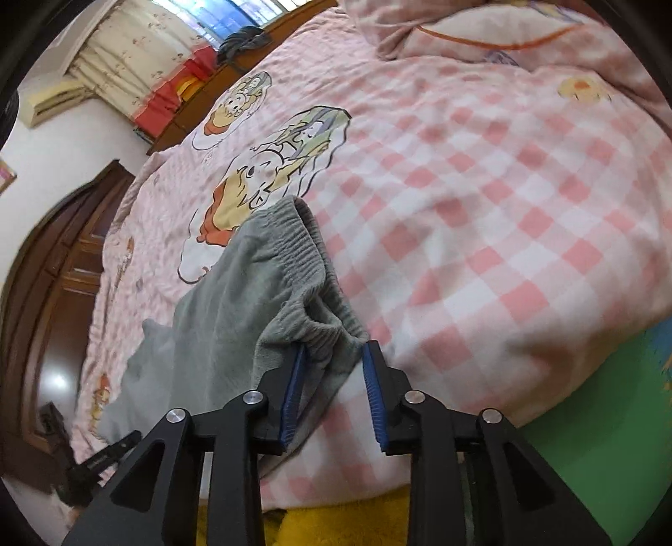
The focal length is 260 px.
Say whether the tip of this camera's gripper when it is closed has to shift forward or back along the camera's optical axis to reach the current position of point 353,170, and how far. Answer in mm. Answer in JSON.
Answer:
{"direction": "forward", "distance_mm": 58}

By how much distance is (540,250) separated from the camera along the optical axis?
89mm

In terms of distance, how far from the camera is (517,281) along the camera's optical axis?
8.7cm

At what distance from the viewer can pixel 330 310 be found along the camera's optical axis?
0.438 ft

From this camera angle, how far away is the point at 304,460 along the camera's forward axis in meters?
0.115

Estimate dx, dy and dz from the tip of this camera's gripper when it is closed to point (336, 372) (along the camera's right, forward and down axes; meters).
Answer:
(-0.001, -0.007, 0.008)

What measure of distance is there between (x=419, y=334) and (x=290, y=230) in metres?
0.094

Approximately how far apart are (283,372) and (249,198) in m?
0.260

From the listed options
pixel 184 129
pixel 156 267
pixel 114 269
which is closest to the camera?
pixel 156 267

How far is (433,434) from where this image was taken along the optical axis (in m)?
0.061

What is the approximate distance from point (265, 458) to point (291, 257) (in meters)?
0.122

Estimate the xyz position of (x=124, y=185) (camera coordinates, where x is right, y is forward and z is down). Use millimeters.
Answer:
(-1431, 1212, -655)

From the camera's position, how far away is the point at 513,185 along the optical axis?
113mm

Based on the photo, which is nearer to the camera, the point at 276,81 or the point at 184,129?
the point at 276,81

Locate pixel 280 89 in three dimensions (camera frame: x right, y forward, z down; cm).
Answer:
(-14.8, 52.9, -50.9)

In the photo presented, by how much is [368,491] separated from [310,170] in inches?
9.88

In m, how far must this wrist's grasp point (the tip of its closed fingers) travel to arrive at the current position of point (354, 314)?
0.022

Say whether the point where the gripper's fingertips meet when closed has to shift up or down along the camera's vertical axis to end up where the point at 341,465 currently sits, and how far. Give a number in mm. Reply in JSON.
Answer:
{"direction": "down", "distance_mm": 54}

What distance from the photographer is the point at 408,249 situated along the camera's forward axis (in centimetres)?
12.6

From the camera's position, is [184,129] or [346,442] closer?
[346,442]

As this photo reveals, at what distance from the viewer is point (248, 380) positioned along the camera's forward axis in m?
0.135

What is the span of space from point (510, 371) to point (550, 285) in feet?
0.121

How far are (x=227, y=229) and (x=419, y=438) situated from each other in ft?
0.972

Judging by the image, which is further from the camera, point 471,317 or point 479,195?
point 479,195

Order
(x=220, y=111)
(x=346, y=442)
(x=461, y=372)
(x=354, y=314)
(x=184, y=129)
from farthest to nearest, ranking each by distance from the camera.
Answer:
(x=184, y=129), (x=220, y=111), (x=354, y=314), (x=346, y=442), (x=461, y=372)

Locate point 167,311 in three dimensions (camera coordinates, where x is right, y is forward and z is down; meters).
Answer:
(-0.235, 0.303, 0.040)

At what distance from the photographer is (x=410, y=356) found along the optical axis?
9.6 cm
